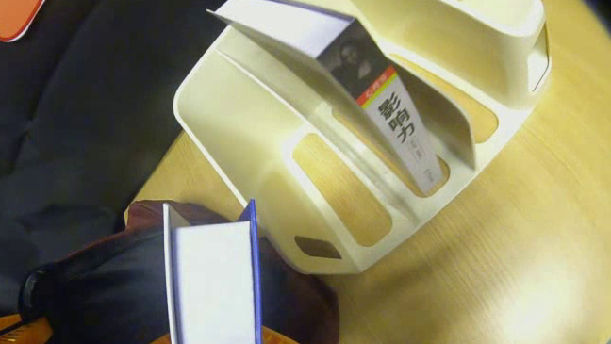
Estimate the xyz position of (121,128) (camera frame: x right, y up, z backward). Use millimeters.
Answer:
(-336, 102, -486)

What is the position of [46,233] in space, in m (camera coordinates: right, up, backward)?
(-0.612, -0.158, -0.516)

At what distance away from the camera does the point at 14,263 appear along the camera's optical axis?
470 mm

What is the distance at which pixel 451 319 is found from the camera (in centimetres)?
24.3

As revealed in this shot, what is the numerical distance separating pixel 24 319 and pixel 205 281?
20.3 centimetres

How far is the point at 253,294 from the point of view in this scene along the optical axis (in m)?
0.089

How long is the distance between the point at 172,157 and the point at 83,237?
13.95 inches

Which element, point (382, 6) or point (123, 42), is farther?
point (123, 42)

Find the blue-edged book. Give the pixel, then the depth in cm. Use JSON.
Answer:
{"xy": [214, 328], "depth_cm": 8.3}

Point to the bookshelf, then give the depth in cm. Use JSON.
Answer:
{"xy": [261, 132], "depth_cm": 38.1}

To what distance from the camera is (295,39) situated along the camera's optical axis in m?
0.139

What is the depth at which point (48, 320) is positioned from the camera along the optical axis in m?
0.150

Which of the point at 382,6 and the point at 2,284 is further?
the point at 2,284

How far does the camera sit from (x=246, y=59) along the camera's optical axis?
0.306 meters

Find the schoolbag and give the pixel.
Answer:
[101,310]

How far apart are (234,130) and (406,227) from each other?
228 mm

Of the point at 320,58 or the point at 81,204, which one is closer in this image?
the point at 320,58

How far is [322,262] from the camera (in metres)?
0.259

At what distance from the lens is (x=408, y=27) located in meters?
0.300

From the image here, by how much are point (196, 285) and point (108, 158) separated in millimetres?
570
